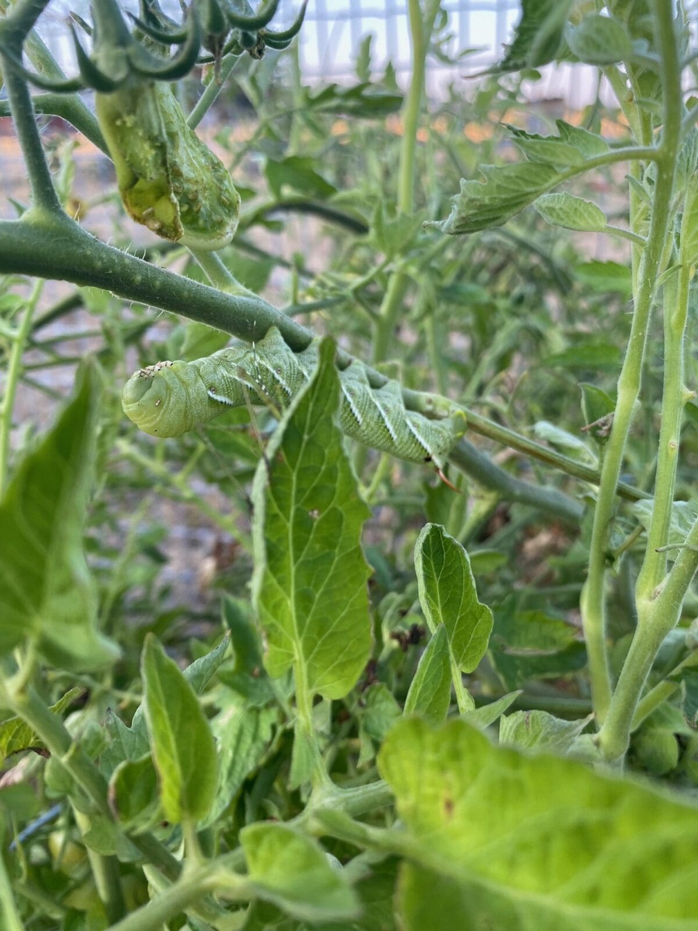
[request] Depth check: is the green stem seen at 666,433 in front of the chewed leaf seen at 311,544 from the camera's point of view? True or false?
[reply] false
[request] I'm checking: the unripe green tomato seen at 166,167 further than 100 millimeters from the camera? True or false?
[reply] true
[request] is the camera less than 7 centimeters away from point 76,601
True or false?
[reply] false
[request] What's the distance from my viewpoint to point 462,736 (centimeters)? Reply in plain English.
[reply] The estimated depth of point 462,736 from the camera is 15 centimeters.
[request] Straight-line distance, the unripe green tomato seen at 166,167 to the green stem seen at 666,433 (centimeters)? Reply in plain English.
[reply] The unripe green tomato seen at 166,167 and the green stem seen at 666,433 are 13 centimeters apart.
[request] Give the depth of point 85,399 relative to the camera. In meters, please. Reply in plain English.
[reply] From the viewpoint of this photo, point 85,399 is 0.14 meters away.
